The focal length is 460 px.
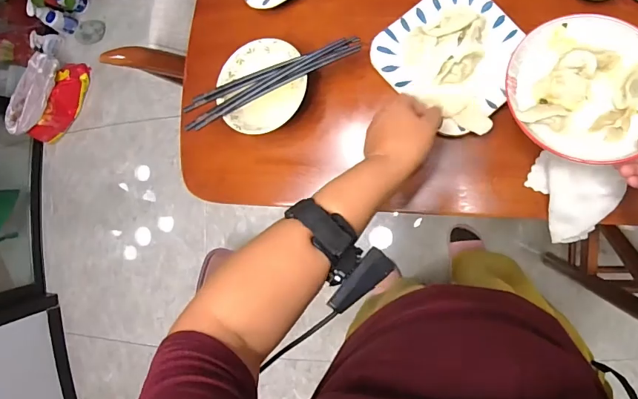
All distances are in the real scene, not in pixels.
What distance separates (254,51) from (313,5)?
11.5cm

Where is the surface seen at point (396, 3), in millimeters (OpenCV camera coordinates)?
(92, -276, 595)

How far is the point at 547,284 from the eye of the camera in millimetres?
1256

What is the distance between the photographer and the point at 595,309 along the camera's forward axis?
1222 mm

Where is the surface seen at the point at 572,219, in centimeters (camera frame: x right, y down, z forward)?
(32.4, 2.2, 52.1)

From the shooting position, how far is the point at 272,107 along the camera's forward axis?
1.979ft

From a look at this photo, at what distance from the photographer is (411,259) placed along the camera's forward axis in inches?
52.14

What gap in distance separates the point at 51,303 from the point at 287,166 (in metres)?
1.591

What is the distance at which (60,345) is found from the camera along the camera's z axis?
1.622 meters

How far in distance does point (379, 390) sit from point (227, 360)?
0.365 ft

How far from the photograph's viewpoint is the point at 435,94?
1.906 ft

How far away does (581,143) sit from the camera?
1.442 feet

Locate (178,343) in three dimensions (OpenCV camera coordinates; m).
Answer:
(-0.107, 0.097, 0.309)

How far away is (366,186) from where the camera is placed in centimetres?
41.9

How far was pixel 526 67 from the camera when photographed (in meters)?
0.496
